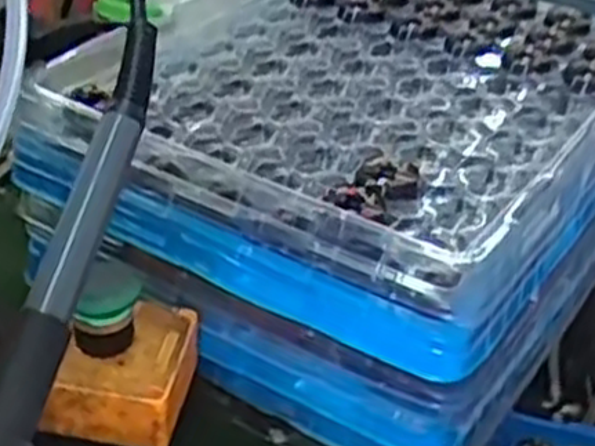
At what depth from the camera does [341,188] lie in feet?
1.52

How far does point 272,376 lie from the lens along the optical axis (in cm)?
48.2

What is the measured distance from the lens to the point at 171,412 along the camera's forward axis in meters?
0.44

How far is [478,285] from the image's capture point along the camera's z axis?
0.41 metres

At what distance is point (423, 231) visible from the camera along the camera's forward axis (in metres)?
0.45

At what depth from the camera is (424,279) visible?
0.42 m

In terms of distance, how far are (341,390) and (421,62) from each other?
23.5 cm

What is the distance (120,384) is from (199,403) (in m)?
0.09

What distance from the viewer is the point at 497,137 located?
1.737 ft

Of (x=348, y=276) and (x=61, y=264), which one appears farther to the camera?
(x=348, y=276)

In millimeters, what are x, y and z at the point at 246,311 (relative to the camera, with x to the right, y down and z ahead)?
(-25, 44, 476)

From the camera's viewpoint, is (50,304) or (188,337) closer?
(50,304)

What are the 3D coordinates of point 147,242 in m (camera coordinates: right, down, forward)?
(-0.076, 0.010, 0.485)

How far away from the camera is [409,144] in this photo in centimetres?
52.3

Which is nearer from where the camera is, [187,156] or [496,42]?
[187,156]

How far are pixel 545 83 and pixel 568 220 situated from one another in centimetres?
11.7

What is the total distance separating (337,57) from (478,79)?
8.6cm

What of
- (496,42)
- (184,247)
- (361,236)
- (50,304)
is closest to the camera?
(50,304)

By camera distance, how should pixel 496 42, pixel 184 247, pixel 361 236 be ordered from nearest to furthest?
pixel 361 236 → pixel 184 247 → pixel 496 42

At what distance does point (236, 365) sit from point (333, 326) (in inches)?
2.79

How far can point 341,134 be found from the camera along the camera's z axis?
1.733 ft

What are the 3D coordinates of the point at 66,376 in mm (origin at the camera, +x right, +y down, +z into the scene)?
(-106, 70, 435)

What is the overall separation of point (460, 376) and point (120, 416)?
0.15m
